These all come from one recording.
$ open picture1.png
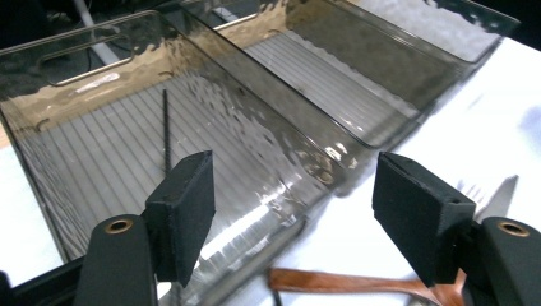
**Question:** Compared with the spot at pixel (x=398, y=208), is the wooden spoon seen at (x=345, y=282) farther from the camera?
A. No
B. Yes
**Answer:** B. Yes

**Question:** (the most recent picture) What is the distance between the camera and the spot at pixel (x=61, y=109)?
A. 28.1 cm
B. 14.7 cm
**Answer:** A. 28.1 cm

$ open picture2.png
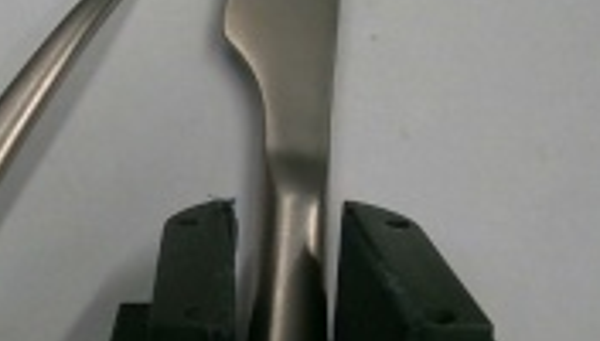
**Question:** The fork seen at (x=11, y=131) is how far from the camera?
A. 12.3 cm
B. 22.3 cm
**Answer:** A. 12.3 cm

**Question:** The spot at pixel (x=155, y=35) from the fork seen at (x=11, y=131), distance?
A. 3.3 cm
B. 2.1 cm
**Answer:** A. 3.3 cm

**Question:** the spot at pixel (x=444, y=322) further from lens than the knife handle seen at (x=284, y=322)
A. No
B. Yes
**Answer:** A. No

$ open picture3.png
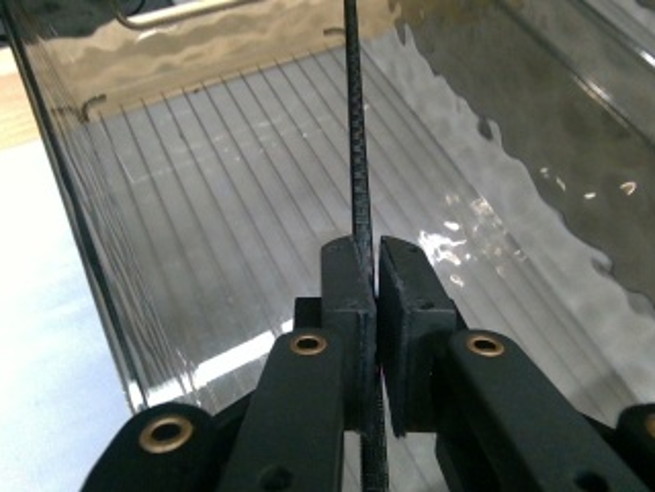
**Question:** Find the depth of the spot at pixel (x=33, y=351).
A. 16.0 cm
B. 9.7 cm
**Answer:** A. 16.0 cm

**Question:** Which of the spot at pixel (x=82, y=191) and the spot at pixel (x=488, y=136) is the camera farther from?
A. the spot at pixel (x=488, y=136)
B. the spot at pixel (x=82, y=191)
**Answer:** A. the spot at pixel (x=488, y=136)

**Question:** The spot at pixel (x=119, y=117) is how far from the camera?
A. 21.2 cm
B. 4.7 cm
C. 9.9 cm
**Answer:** A. 21.2 cm

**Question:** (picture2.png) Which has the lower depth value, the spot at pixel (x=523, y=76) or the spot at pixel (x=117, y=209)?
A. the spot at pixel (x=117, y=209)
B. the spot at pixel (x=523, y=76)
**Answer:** A. the spot at pixel (x=117, y=209)

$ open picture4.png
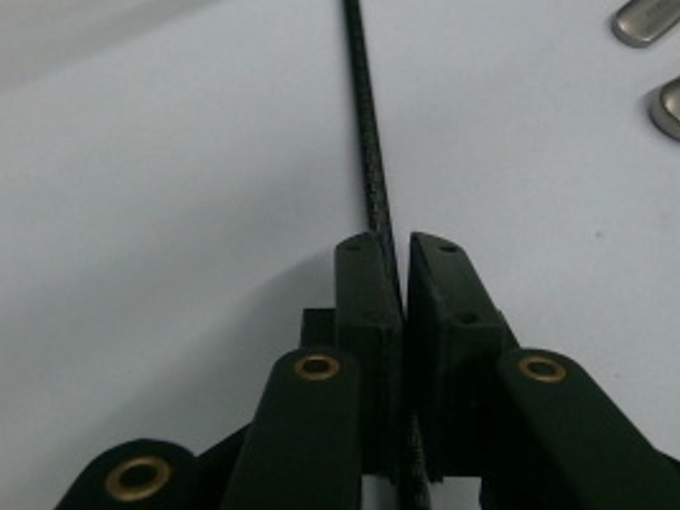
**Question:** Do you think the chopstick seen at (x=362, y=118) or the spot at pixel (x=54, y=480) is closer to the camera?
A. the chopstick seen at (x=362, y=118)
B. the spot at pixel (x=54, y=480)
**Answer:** B. the spot at pixel (x=54, y=480)

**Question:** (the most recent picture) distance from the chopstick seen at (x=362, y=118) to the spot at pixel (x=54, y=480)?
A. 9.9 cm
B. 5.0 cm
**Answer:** A. 9.9 cm

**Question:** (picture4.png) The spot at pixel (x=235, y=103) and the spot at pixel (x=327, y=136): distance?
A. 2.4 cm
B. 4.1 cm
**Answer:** A. 2.4 cm

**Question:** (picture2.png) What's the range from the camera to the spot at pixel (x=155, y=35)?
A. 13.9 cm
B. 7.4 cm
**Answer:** A. 13.9 cm

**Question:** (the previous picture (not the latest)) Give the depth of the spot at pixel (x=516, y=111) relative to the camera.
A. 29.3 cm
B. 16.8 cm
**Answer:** B. 16.8 cm

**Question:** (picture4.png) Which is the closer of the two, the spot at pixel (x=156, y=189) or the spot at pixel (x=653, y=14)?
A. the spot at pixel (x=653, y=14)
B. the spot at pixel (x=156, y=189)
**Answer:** B. the spot at pixel (x=156, y=189)

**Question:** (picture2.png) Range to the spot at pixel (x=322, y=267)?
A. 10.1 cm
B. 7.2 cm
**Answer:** A. 10.1 cm

